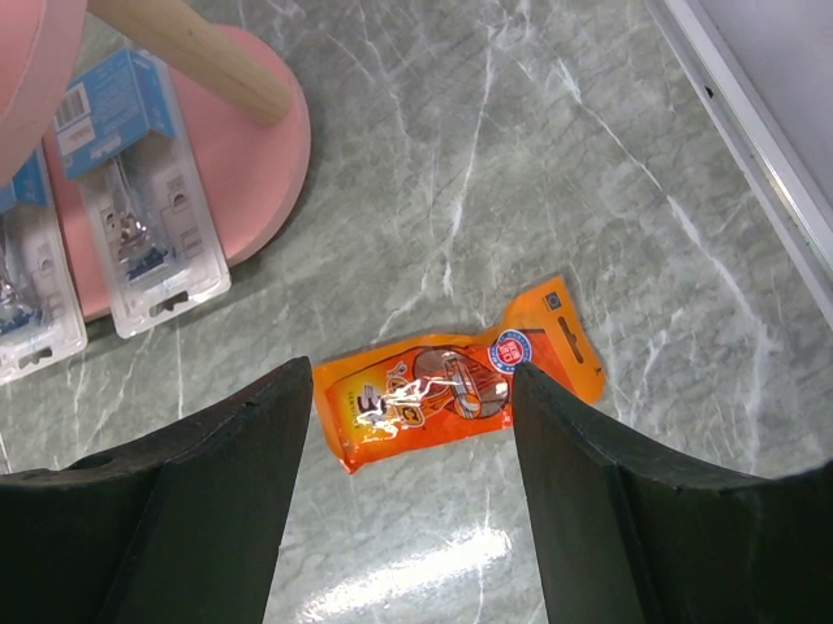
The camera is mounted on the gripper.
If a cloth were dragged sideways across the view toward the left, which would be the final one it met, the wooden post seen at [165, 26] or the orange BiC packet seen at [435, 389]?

the wooden post

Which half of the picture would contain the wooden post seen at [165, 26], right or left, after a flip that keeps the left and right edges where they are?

left

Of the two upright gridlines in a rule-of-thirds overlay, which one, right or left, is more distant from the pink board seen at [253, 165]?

right

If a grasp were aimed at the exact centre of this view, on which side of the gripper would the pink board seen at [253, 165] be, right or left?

left

